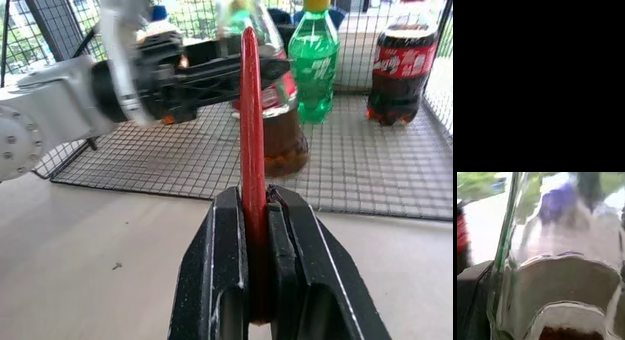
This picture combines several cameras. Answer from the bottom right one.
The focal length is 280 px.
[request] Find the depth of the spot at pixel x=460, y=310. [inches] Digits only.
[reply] 2.6
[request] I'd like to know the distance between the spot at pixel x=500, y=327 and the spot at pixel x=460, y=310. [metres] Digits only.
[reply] 0.011
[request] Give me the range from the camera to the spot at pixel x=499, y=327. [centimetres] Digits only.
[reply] 7.1
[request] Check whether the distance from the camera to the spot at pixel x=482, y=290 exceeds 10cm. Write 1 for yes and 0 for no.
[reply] 0
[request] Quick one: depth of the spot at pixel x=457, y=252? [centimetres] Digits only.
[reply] 25.9
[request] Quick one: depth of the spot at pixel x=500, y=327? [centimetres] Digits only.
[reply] 7.1
